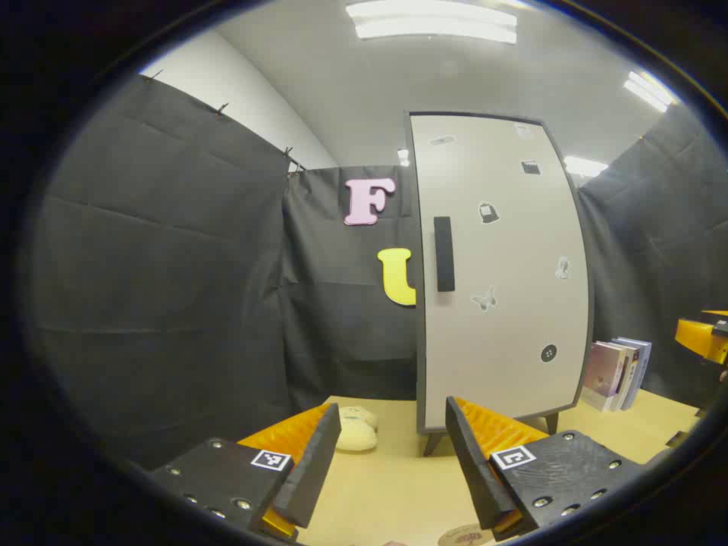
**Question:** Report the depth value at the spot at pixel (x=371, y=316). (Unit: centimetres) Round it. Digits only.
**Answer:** 107

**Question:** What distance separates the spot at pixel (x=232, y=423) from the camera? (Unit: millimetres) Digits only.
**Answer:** 834

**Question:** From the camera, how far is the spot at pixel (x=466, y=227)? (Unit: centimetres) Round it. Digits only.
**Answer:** 43

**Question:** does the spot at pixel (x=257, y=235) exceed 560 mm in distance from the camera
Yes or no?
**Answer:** Yes

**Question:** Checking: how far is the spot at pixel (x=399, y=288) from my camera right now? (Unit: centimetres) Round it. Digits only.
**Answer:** 108

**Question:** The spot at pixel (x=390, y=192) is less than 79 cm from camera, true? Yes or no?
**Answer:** No

